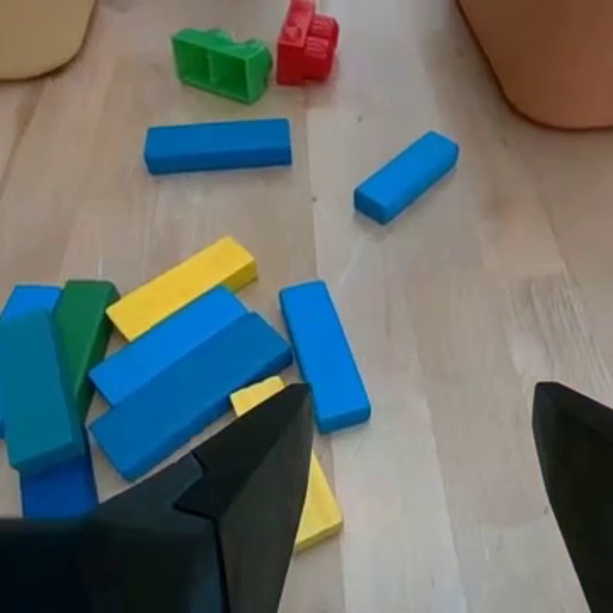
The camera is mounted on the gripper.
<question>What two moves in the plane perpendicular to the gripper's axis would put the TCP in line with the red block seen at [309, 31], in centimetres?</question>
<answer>The alignment correction needed for the red block seen at [309, 31] in the gripper's own frame is 6 centimetres to the left and 10 centimetres up.</answer>
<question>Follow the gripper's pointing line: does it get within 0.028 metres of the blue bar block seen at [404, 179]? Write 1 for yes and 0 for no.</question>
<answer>1</answer>
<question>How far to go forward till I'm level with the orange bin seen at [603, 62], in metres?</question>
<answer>Around 0.26 metres forward.</answer>
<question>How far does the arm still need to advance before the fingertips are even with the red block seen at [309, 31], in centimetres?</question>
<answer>The red block seen at [309, 31]: 35 centimetres.</answer>
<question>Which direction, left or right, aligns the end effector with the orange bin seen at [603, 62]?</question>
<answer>Going by the photo, right.</answer>
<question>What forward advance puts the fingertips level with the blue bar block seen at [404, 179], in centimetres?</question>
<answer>About 24 centimetres, forward only.</answer>
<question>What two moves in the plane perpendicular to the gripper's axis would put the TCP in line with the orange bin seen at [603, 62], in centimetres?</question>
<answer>Shift 13 centimetres to the right and 8 centimetres up.</answer>
